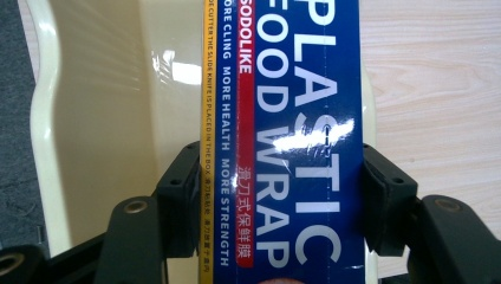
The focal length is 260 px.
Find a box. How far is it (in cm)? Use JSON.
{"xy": [282, 159], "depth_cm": 8.3}
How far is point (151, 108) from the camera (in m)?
0.26
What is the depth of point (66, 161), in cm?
12.8
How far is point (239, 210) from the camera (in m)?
0.08
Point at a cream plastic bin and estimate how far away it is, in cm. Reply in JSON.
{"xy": [115, 108], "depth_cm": 18.5}
